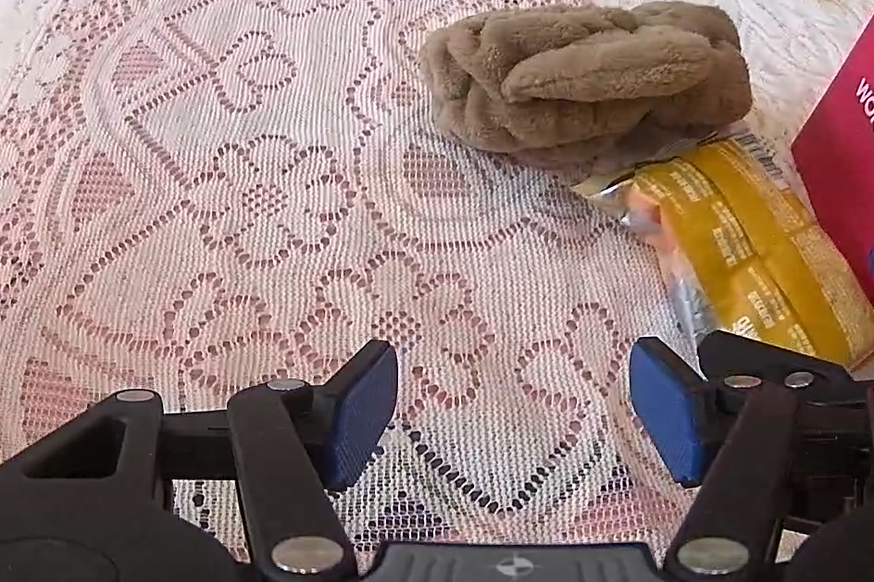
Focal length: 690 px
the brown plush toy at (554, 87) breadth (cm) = 6
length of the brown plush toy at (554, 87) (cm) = 12
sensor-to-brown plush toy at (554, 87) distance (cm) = 23
